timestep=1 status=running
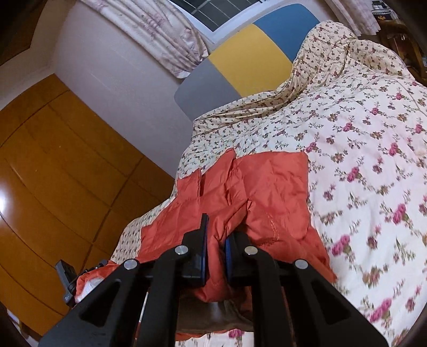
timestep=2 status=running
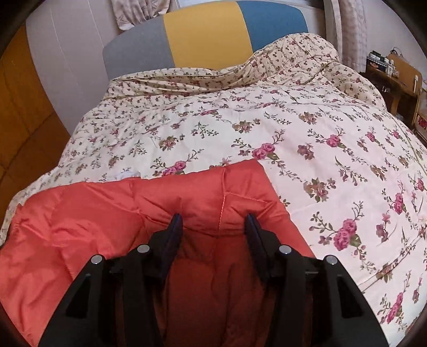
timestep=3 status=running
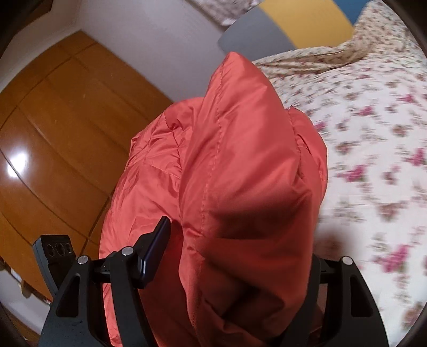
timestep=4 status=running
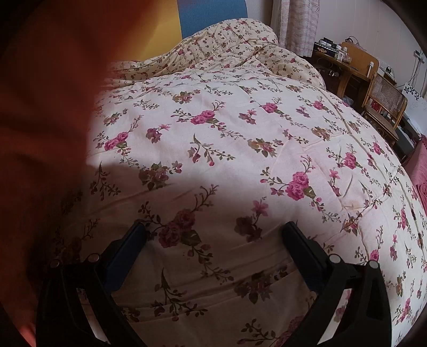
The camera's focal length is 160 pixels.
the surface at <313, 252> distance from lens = 7.0 centimetres.
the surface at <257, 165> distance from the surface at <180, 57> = 71.3 centimetres.
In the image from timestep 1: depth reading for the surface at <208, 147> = 89.7 centimetres.
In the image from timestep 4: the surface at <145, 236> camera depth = 10.3 centimetres.
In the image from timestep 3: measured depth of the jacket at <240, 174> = 7.3 centimetres.
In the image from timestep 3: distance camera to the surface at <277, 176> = 6.8 centimetres.
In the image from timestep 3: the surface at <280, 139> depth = 7.6 centimetres.
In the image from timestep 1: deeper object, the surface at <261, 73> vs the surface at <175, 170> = The surface at <175, 170>.
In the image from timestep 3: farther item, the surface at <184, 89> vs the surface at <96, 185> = The surface at <184, 89>.
